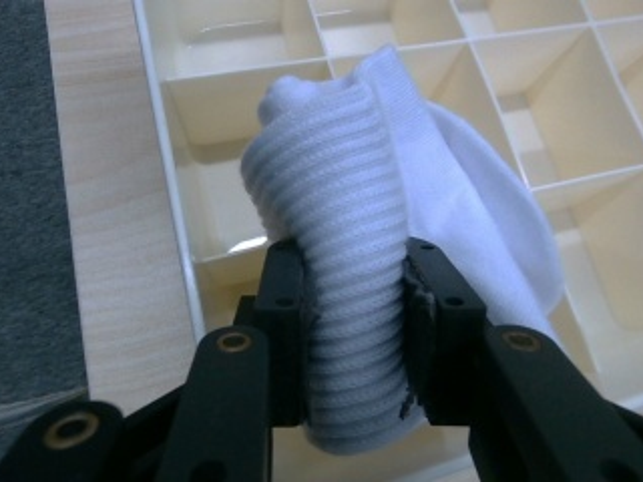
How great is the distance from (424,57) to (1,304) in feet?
2.681

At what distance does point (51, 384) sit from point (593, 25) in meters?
0.823

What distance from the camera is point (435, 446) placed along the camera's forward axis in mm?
172

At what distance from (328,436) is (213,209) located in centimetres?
11.9

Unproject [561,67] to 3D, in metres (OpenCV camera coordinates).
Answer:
(0.109, -0.079, 0.198)

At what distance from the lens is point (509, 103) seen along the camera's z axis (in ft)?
0.729

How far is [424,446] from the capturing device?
172 mm

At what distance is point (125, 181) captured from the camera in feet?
0.603

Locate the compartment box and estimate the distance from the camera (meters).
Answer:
[515,111], 0.222 meters

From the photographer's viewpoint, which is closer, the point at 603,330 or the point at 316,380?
the point at 316,380

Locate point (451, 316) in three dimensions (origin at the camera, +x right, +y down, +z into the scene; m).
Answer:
(0.022, 0.013, 0.074)

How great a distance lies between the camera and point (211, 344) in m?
0.068

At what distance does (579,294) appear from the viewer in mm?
200

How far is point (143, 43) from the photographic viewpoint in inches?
4.64

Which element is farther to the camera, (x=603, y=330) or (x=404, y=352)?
(x=603, y=330)

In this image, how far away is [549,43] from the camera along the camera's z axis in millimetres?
185

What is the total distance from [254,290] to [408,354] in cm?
9.8

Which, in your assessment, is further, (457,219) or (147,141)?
(147,141)
